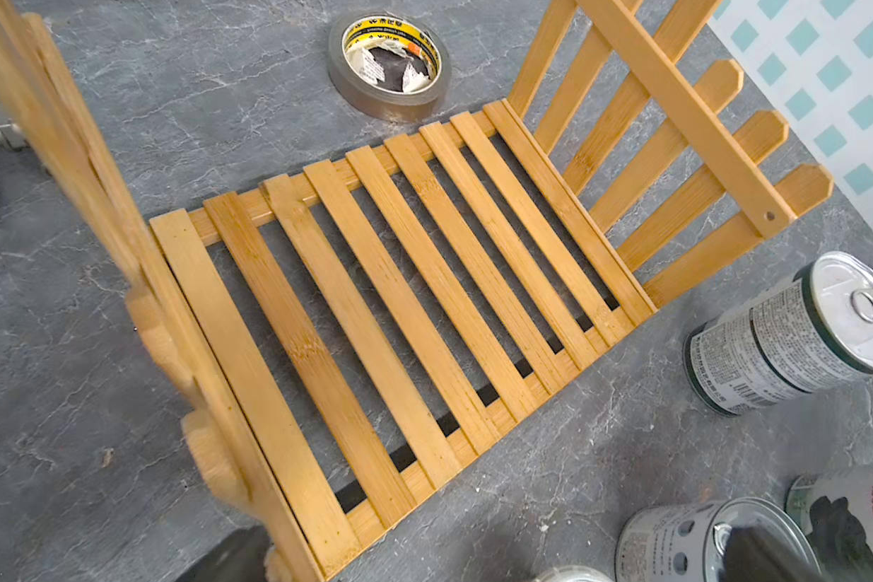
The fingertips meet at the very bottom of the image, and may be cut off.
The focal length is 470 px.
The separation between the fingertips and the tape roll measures 39.6 centimetres.
